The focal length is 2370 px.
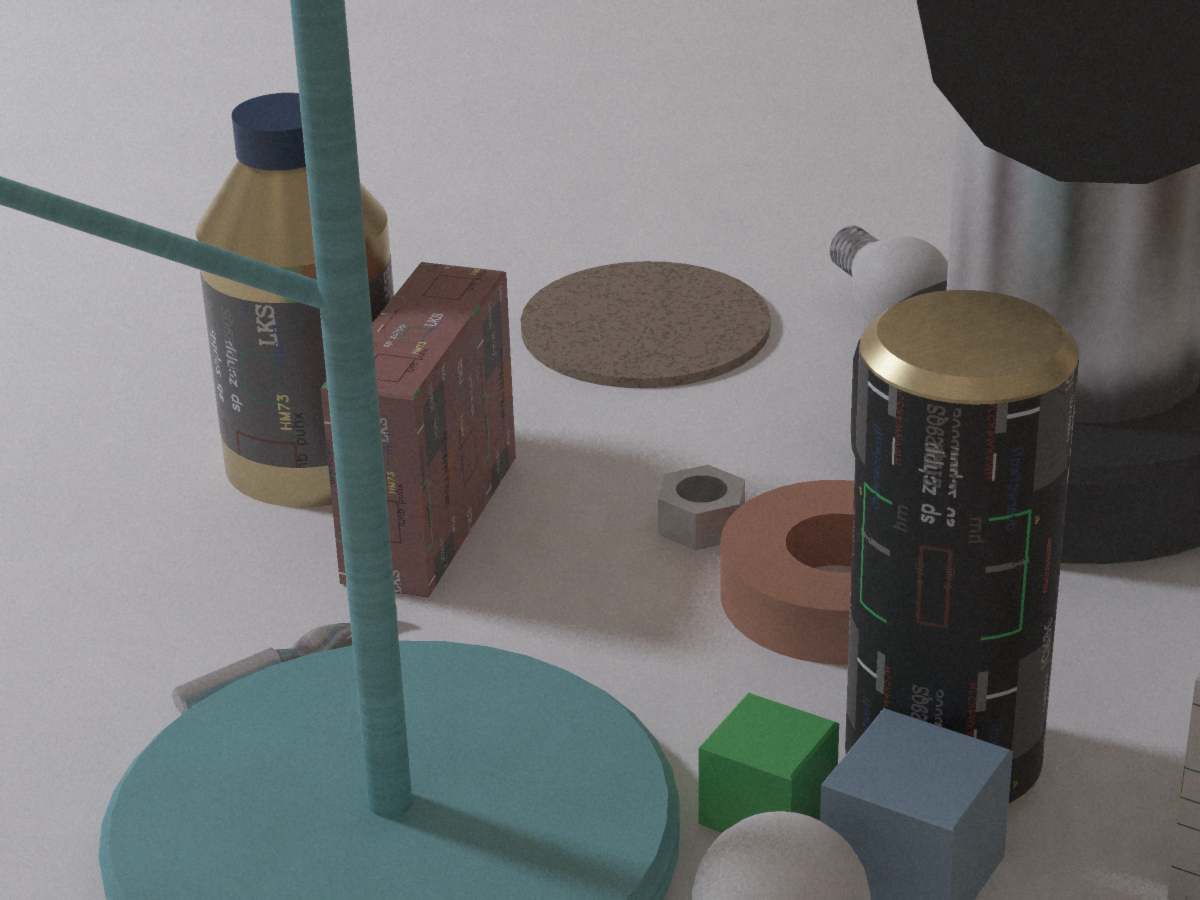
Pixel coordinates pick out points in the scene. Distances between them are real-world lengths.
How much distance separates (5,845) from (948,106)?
0.571m

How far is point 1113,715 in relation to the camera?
0.664 metres

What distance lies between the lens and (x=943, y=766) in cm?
59.0

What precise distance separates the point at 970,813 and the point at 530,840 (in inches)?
4.38

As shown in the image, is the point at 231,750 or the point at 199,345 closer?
the point at 231,750

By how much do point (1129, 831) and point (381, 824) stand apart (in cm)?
19.5

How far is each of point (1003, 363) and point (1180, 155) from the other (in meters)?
0.136

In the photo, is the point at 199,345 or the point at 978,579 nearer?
the point at 978,579

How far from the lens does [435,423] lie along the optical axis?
70.6 cm

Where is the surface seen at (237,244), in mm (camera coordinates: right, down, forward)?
(-111, -63, 727)

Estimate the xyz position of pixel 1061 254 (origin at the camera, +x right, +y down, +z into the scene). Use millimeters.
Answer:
(137, -58, 705)

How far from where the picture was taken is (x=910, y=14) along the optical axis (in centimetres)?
113.1

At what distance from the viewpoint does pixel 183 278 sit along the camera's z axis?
2.989 feet

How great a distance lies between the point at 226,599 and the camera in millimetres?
724

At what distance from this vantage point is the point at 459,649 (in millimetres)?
675

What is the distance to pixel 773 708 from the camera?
62.6 cm

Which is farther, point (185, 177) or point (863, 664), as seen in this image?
point (185, 177)
